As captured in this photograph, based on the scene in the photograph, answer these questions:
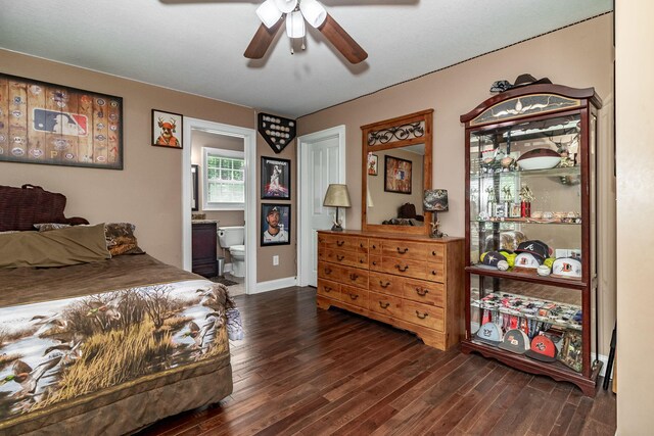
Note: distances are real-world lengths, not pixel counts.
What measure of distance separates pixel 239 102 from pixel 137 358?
3.32m

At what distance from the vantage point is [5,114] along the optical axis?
271cm

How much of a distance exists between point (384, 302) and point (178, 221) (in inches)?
98.0

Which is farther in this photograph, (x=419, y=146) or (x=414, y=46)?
(x=419, y=146)

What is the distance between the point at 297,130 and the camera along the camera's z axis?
4.75 meters

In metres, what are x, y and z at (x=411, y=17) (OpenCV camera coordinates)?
(0.60, -1.41, 2.24)

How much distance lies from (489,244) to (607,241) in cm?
74

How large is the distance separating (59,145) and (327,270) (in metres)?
2.89

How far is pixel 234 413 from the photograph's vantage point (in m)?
1.79

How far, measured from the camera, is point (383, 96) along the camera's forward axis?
11.8 feet

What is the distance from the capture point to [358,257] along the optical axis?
330 centimetres

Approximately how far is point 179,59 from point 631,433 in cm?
369

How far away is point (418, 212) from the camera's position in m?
3.21

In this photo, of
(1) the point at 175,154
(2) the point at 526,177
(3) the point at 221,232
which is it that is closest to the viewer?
(2) the point at 526,177

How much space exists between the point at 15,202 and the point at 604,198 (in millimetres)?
4518

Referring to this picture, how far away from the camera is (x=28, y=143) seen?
2.80 metres

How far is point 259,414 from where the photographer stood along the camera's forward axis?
1.78 m

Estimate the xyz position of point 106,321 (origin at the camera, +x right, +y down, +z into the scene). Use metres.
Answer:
(-1.03, 0.48, 1.48)

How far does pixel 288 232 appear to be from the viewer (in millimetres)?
4719

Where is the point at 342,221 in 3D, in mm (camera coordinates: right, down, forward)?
(206, 40, 4121)

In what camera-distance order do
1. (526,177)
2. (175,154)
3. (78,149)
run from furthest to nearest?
(175,154)
(78,149)
(526,177)

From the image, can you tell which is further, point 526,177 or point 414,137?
point 414,137

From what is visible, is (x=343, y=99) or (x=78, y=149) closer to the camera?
(x=78, y=149)
